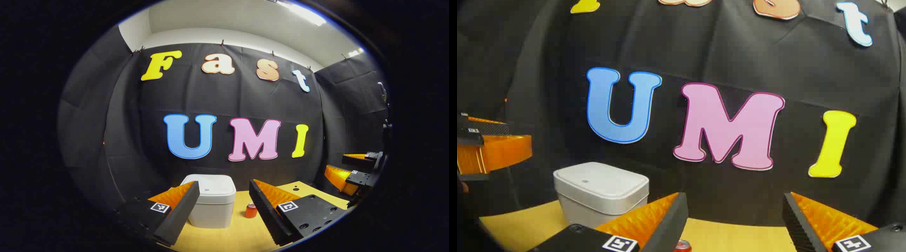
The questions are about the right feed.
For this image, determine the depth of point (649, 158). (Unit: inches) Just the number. 31
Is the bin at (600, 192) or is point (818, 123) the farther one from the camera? point (818, 123)
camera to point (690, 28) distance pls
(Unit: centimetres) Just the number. 70
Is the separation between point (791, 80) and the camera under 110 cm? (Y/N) Y
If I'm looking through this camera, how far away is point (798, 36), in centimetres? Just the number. 62
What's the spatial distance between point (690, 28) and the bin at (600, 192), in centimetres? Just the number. 69
